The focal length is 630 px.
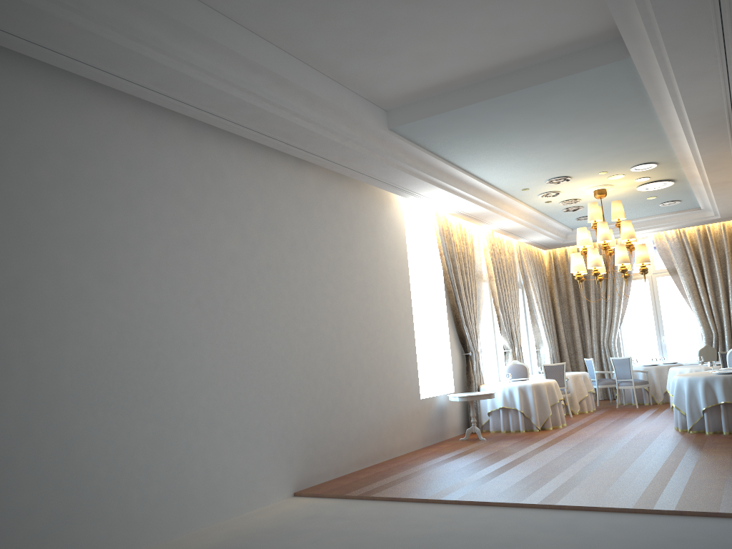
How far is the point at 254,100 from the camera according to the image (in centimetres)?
632

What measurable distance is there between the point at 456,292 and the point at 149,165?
6.92 meters

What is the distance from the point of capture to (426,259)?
39.6 ft

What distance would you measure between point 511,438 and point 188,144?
7.00m

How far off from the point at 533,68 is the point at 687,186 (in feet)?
22.8

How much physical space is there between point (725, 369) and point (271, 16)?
28.8 ft

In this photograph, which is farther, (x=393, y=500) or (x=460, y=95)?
(x=460, y=95)

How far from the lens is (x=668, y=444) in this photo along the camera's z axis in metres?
8.58

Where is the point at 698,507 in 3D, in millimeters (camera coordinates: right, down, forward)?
(2804, 1965, 5354)

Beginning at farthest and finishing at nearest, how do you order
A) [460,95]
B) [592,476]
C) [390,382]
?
[390,382] > [460,95] > [592,476]

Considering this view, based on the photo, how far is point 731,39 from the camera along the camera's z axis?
5.74 meters

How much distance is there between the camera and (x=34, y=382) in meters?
4.95

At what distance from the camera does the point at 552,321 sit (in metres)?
16.8

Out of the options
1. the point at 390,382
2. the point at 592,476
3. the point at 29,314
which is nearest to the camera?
the point at 29,314

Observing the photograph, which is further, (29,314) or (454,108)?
(454,108)

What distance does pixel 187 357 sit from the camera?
248 inches

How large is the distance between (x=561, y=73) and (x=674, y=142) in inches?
136

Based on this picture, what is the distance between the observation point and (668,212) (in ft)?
48.5

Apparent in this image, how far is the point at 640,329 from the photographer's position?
875 inches

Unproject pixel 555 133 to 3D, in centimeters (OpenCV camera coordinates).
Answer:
(259, -193, 867)

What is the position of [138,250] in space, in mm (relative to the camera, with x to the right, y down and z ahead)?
(-2144, -226, 5971)

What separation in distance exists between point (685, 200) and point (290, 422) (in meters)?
10.4
